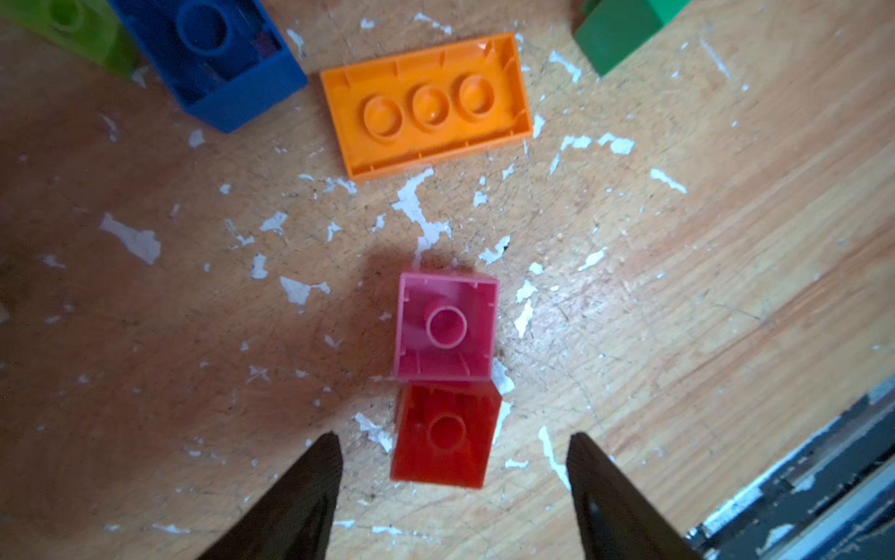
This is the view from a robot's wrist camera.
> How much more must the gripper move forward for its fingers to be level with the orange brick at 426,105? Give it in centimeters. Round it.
6
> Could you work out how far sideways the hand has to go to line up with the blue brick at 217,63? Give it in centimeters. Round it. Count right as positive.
-7
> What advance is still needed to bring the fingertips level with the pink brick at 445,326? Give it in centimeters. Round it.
2
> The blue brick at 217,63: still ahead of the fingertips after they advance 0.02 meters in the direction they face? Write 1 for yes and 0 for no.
1
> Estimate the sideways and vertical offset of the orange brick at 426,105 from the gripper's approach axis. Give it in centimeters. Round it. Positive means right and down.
(-1, -9)
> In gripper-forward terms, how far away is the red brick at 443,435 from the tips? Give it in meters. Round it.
0.01
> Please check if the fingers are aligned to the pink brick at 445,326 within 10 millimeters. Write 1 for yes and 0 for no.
0
